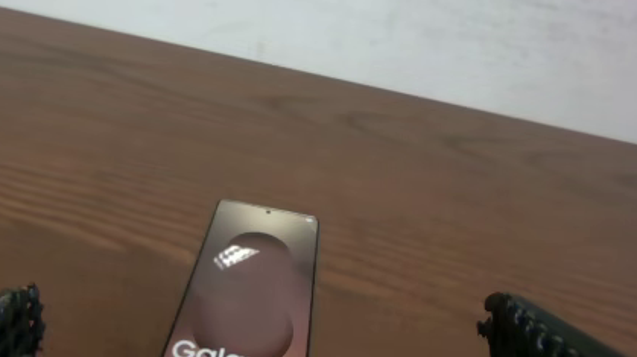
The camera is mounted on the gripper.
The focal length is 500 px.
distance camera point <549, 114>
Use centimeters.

64.6cm

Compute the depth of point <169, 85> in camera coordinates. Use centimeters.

50.3cm

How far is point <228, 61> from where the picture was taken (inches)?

23.1in

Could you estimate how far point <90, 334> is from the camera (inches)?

10.3in

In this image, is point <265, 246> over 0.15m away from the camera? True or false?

true

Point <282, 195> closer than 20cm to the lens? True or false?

false

